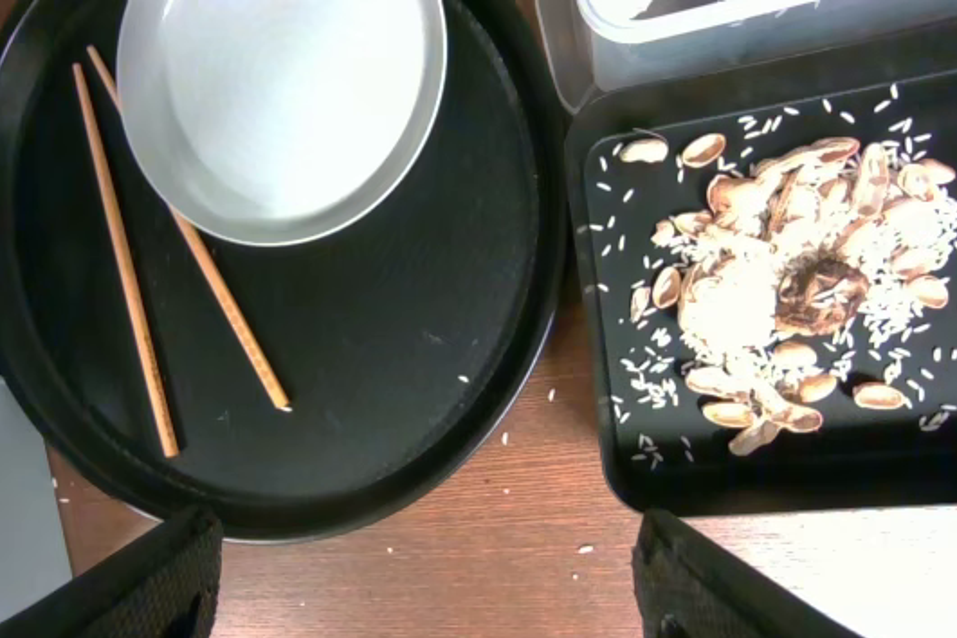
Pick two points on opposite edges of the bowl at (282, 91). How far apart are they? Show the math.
True size ≈ 17.4 cm
Edges: (123, 123), (431, 123)
Size in the image = 431 - 123 = 308 px
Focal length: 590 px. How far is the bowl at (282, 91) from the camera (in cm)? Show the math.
Distance from the camera = focal length · true size / size in the image = 590 · 17.4 / 308 = 33.3 cm
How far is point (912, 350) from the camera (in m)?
0.26
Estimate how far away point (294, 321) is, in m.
0.33
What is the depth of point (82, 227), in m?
0.36
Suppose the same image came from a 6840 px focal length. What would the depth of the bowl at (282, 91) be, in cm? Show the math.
Distance from the camera = focal length · true size / size in the image = 6840 · 17.4 / 308 = 386.4 cm
